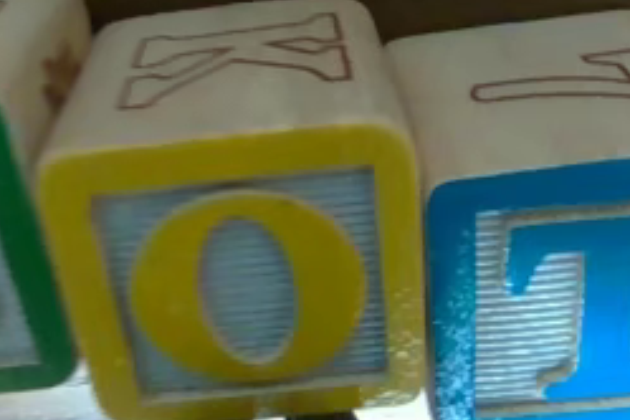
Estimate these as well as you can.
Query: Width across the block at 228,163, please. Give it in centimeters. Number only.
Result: 3.0
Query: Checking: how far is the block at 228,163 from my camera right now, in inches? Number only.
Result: 2.5
